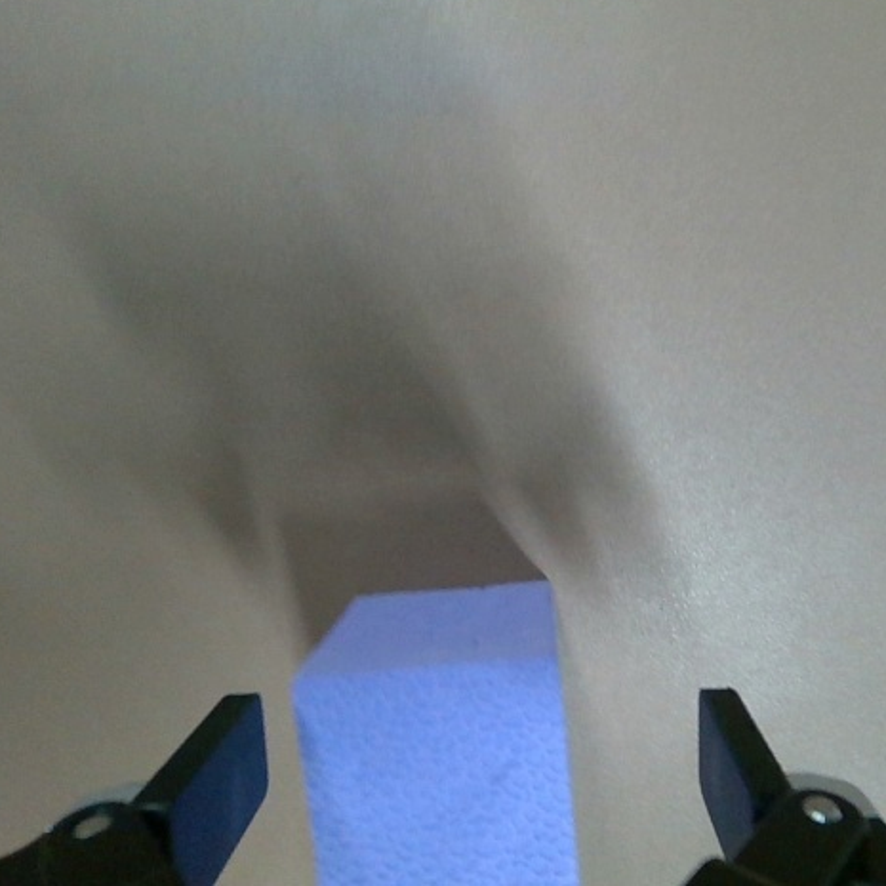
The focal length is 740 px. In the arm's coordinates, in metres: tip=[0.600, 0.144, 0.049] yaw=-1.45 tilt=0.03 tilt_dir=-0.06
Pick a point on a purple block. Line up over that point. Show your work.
Purple block: at (435, 736)
Spot straight below the gripper: (483, 700)
Offset right in the image ≈ -0.009 m
Offset up in the image ≈ -0.003 m
Image right, in the arm's axes = (cos(yaw), sin(yaw)) = (cos(-1.45), sin(-1.45)) = (0.121, -0.993)
Image up, in the arm's axes = (-sin(yaw), cos(yaw)) = (0.993, 0.121)
Move = offset right * image right + offset up * image up = -0.009 * (0.121, -0.993) + (-0.003) * (0.993, 0.121) = (-0.004, 0.009) m
Target = tip + move = (0.600, 0.144) + (-0.004, 0.009) = (0.596, 0.153) m
Length of the move = sqrt((-0.004)^2 + 0.009^2) = 0.010 m
Lined up before the move (within 0.02 m)? 0.010 < 0.02, so yes
